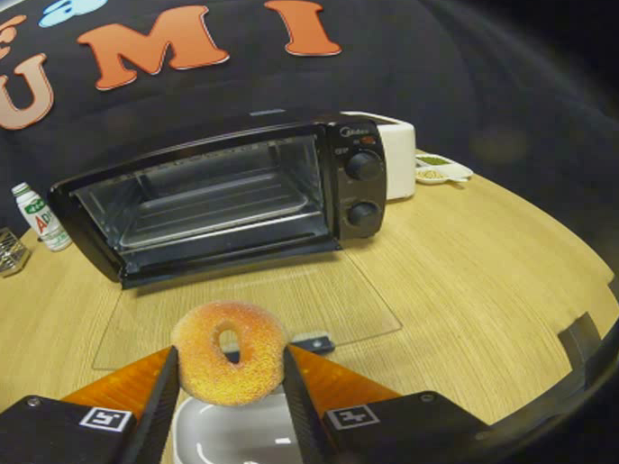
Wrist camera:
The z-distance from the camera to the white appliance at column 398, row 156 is 17.3 inches.
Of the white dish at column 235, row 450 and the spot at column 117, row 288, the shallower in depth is the white dish at column 235, row 450.
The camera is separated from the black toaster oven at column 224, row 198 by 15.7 inches.
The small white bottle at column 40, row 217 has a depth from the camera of 15.8 inches.
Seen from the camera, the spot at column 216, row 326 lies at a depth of 5.3 inches.
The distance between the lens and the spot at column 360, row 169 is 11.6 inches.
